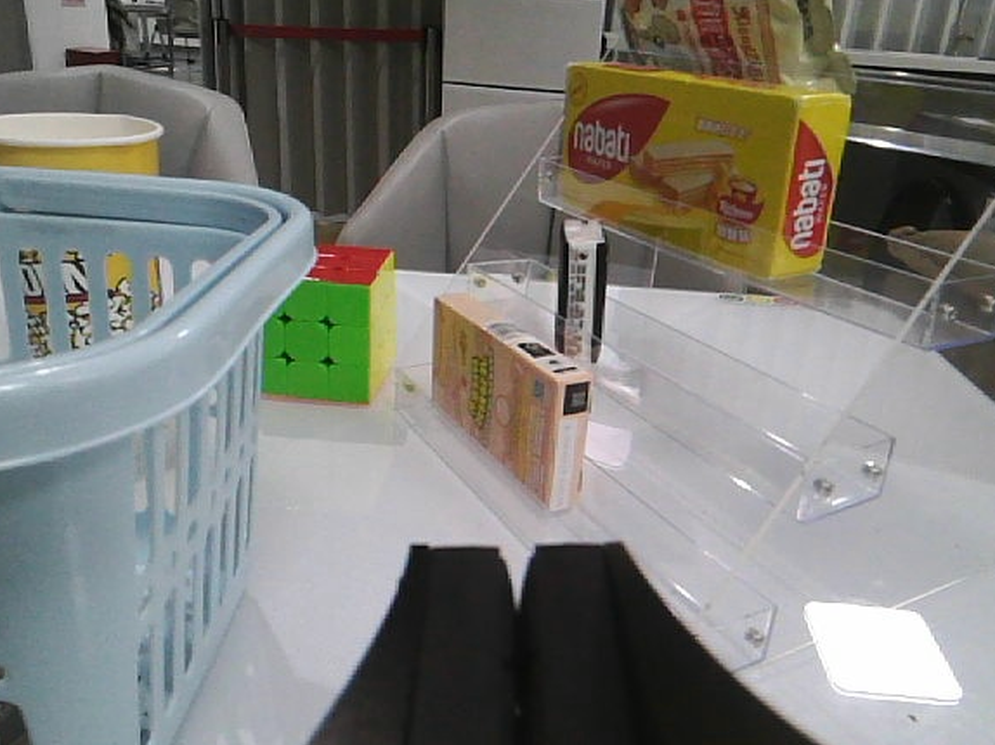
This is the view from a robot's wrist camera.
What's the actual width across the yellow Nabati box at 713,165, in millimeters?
91 mm
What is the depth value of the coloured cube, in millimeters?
583 mm
